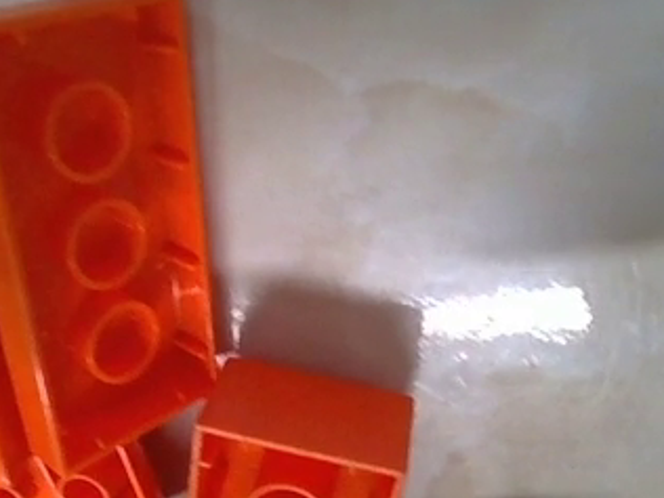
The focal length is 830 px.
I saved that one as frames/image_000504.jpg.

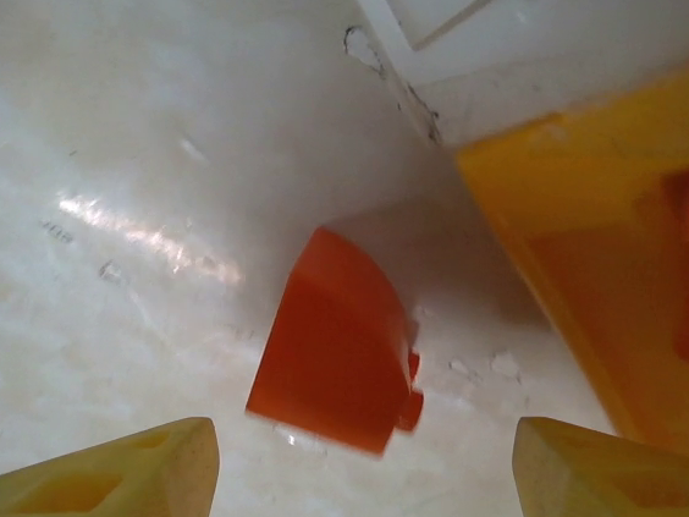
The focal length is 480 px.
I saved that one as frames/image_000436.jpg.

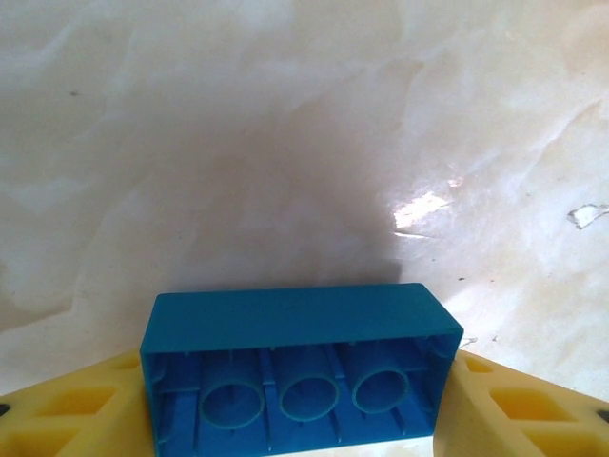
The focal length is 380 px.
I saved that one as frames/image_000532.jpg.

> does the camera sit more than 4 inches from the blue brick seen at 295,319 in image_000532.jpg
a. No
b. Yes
a
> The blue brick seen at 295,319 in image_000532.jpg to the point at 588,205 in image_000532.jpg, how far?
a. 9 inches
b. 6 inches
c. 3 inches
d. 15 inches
c
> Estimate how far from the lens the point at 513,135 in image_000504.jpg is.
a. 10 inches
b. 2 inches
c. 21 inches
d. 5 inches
d
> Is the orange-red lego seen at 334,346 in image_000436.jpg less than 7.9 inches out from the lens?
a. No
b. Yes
b
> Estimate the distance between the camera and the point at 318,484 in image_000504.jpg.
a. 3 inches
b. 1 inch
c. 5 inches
c
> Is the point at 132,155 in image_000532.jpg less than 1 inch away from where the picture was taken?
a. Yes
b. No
b
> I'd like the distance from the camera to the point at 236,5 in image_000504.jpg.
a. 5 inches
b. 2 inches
a
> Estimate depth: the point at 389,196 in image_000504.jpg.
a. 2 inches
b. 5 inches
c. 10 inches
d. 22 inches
b
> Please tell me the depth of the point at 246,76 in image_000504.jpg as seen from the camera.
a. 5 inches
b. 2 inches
a
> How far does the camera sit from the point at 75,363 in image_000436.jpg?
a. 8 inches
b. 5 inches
b
